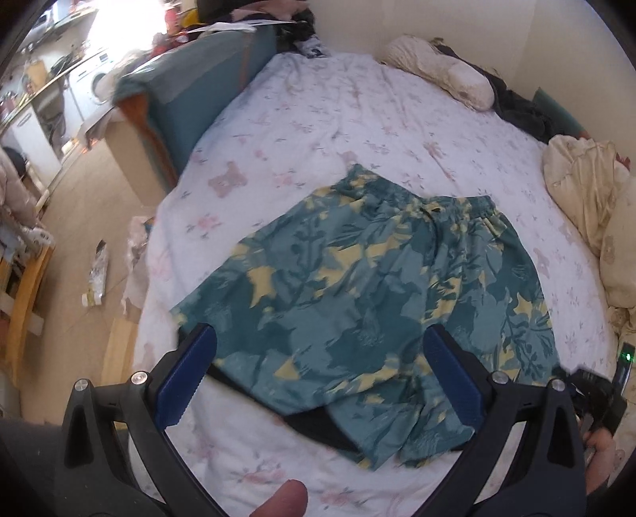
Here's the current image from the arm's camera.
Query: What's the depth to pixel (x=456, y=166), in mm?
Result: About 452 millimeters from the camera.
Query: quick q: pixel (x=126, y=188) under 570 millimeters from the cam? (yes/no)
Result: No.
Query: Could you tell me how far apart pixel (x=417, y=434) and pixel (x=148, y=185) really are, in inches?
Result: Roughly 36.3 inches in a straight line.
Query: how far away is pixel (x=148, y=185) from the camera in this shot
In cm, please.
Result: Around 64.9 centimeters.
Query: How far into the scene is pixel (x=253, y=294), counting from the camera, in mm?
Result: It's 270 millimeters away.
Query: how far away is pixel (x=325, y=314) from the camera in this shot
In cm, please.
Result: About 27.6 centimeters.
